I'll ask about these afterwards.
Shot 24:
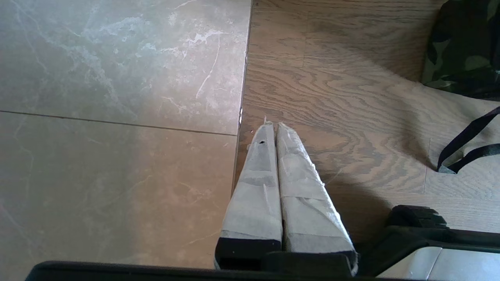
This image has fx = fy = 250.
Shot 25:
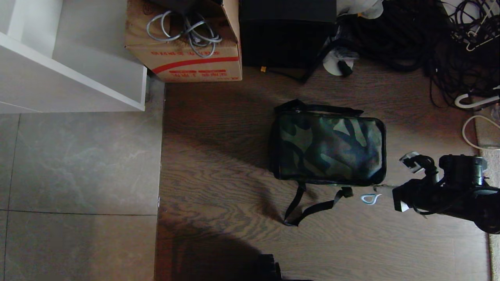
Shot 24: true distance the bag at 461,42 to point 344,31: 22.3 cm
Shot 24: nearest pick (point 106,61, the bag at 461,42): the bag at 461,42
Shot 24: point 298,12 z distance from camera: 58.0 cm
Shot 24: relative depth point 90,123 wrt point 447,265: 25.4 cm
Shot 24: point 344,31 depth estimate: 58.0 cm
